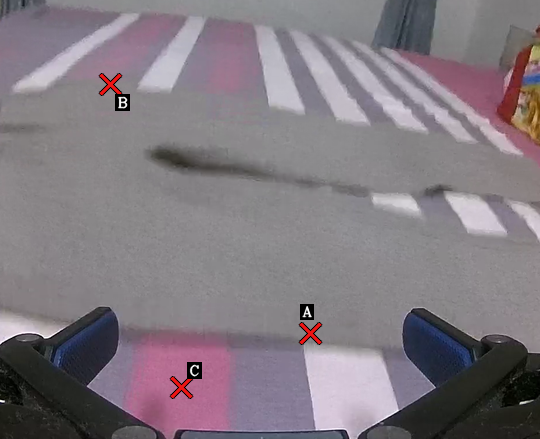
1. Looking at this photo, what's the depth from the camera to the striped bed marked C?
21.9 centimeters
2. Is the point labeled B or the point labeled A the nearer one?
the point labeled A
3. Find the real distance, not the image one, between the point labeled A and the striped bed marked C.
9.1 centimeters
